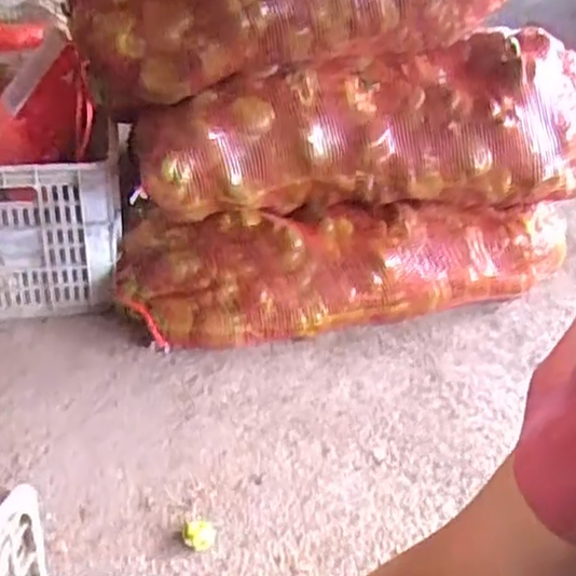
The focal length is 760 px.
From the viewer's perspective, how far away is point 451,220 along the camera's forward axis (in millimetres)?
1279

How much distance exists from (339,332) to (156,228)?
35.2 cm

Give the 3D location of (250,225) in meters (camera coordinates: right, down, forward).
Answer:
(-0.060, -0.101, 1.226)

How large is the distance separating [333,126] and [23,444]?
2.087 ft

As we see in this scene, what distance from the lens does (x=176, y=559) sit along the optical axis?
0.93 m

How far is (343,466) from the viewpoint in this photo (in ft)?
3.43

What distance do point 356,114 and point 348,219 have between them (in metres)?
0.18

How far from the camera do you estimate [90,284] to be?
1.28 m

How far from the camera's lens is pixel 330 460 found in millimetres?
1061

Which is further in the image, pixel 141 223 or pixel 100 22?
pixel 141 223

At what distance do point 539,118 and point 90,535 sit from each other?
911 millimetres

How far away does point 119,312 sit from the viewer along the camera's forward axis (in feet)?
4.29

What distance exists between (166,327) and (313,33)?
1.683 ft

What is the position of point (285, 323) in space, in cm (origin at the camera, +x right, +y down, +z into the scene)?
(-0.4, 5.5, 121.0)

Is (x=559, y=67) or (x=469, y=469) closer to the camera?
(x=469, y=469)

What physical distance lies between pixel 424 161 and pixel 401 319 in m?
0.27

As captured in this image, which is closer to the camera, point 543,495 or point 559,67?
point 543,495

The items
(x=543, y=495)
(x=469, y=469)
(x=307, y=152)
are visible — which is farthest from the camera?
(x=307, y=152)

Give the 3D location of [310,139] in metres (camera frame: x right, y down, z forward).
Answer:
(0.034, -0.228, 1.156)

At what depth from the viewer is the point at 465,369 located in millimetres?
1221

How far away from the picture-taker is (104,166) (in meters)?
1.15

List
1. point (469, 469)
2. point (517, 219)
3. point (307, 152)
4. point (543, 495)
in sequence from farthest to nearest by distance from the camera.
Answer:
point (517, 219)
point (307, 152)
point (469, 469)
point (543, 495)

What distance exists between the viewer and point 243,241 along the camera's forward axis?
1.23 meters
